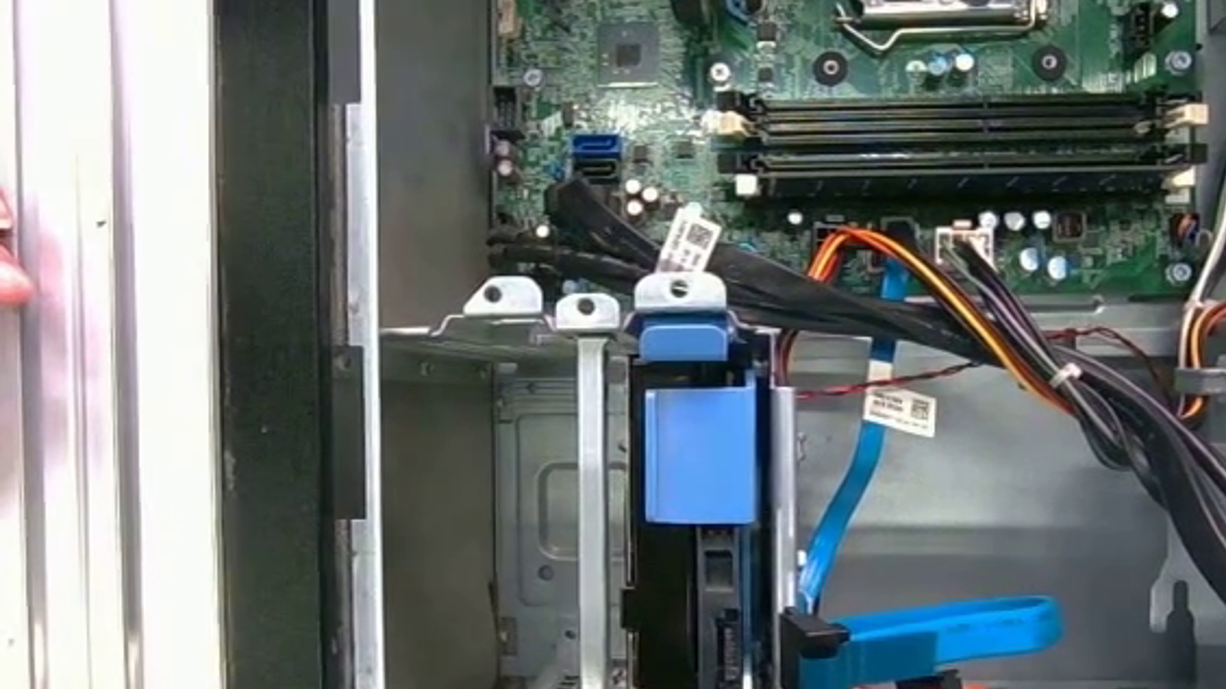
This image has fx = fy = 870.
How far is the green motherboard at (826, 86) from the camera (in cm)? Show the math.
Real span ≈ 24.3 cm
Endpoints: (498, 86), (1196, 86)
Span in the image = 1196 - 498 = 698 px
Depth = focal length * real span / span in the image = 870 * 24.3 / 698 = 30.3 cm
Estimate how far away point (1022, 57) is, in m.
0.298
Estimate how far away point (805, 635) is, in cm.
15.9
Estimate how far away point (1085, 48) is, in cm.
29.7
